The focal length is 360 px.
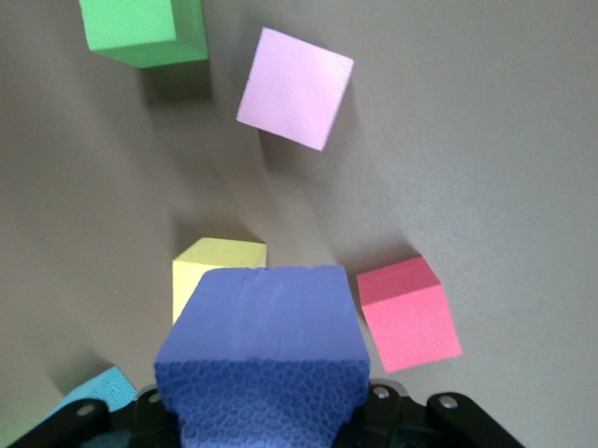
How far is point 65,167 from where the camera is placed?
0.317 meters

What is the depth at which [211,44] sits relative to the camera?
283mm

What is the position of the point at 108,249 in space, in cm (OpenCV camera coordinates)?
(-17.8, 2.2, 33.3)

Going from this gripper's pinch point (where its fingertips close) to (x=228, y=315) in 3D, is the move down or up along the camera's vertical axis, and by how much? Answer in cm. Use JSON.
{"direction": "up", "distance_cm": 3.0}

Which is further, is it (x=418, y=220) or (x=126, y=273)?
(x=126, y=273)

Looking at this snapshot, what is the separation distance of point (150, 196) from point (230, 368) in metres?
0.254

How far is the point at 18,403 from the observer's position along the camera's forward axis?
38.4 centimetres

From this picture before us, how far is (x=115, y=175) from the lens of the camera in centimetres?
31.5

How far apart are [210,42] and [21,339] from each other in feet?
1.137

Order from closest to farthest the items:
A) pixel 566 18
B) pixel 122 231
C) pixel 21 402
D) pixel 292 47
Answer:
pixel 292 47 → pixel 566 18 → pixel 122 231 → pixel 21 402

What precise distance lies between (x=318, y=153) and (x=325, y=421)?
225 millimetres

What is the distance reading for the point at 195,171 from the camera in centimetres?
30.8

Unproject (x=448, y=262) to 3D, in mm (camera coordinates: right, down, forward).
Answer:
(127, 32, 309)

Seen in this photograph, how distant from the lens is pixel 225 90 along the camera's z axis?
0.291 m

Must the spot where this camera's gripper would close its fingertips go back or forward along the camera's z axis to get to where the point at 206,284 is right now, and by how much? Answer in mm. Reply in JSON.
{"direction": "back", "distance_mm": 24}

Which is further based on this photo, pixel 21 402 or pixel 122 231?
pixel 21 402

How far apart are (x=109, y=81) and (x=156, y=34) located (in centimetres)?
9.3

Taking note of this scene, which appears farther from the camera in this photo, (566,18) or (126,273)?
(126,273)

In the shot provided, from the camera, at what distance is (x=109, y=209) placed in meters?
0.323

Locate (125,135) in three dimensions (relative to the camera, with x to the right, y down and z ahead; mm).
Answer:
(-149, -76, 306)

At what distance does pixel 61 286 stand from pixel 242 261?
0.204m

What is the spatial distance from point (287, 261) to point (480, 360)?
199 millimetres

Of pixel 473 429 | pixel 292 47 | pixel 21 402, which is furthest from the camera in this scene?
pixel 21 402

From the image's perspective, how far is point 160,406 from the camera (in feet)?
0.352

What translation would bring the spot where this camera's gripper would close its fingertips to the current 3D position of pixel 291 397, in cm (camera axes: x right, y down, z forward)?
(0.8, -1.2, -6.3)

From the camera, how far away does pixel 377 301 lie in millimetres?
259

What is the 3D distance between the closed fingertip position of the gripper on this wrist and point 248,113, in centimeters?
14.9
